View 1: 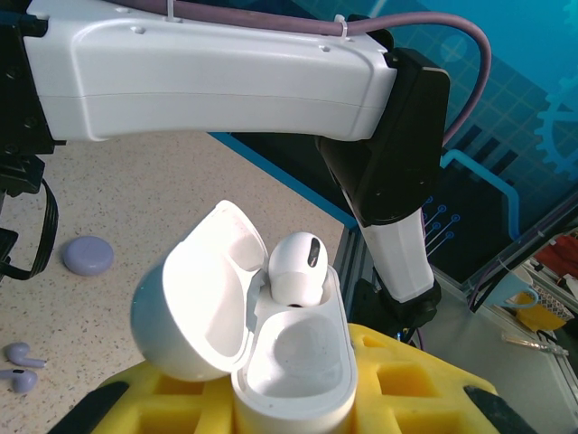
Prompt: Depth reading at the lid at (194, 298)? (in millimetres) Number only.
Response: 61

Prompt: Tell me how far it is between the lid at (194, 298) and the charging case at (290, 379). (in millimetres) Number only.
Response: 22

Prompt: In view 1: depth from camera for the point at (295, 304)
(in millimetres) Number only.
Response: 83

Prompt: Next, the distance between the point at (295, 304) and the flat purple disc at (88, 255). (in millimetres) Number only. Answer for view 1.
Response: 373

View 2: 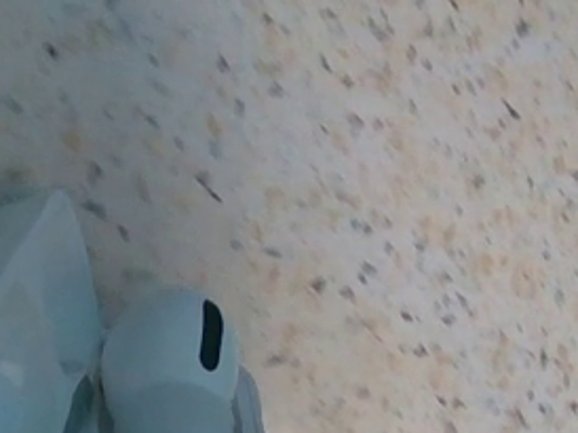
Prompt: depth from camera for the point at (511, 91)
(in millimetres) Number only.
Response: 167

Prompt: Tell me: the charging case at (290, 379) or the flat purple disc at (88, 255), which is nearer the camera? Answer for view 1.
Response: charging case

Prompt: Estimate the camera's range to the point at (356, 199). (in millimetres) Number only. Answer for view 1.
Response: 251

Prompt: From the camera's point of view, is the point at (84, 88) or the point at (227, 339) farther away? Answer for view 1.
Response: point at (84, 88)

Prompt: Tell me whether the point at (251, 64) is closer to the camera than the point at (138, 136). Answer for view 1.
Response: yes

